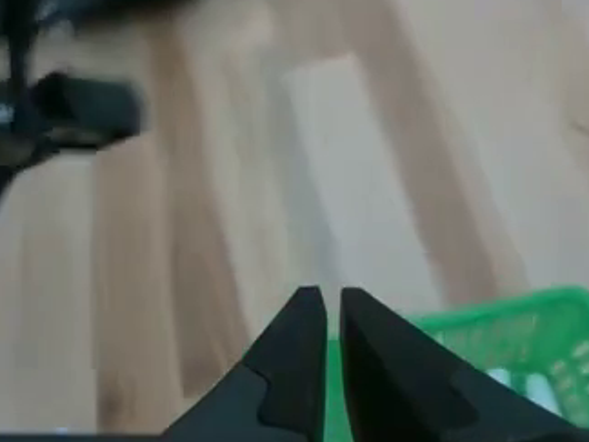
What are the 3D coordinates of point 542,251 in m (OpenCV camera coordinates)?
(0.120, 0.015, 0.291)

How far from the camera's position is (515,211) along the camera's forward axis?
0.992ft

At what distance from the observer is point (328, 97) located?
0.353 metres

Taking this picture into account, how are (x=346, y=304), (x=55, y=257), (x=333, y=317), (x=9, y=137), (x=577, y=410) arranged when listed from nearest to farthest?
(x=346, y=304), (x=9, y=137), (x=577, y=410), (x=333, y=317), (x=55, y=257)

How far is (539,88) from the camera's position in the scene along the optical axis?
33.5 cm

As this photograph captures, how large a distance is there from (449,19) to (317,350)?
33.4 centimetres

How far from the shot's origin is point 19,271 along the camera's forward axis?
32.8 cm

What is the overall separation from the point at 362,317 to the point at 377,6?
33.1 cm

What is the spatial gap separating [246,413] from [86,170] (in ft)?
1.050

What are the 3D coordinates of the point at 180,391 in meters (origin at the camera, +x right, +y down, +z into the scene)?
(-0.055, 0.082, 0.284)

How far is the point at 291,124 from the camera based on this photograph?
0.348 m

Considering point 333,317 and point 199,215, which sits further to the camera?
point 199,215

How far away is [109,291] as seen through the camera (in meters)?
0.314

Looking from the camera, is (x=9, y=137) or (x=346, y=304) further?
(x=9, y=137)

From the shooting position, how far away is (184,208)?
33.1 centimetres

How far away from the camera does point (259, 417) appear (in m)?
0.062

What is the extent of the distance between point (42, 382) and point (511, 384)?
22.4 centimetres

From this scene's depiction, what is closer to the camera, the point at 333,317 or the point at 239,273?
the point at 333,317

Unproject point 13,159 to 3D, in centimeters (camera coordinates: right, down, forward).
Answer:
(-9.1, -2.0, 18.6)

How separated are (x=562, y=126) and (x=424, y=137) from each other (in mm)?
73

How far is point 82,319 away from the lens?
30.9 centimetres

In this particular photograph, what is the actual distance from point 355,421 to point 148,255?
245 millimetres

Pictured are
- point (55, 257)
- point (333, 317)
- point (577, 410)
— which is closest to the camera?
point (577, 410)
